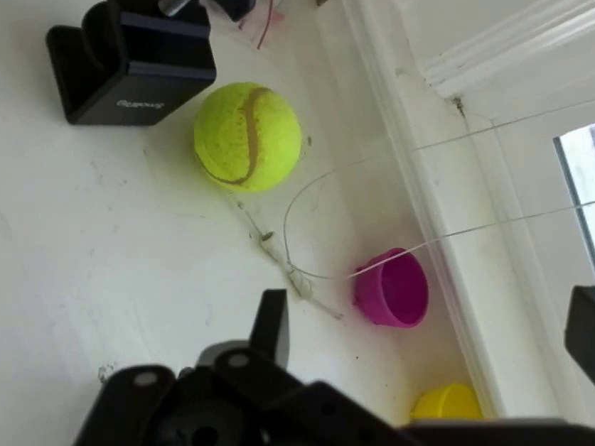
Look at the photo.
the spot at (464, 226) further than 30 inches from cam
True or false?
False.

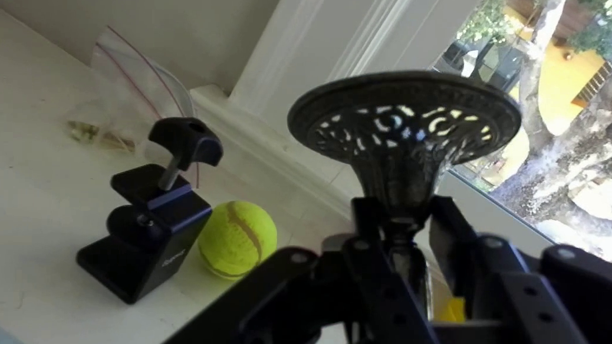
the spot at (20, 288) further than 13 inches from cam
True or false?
False.

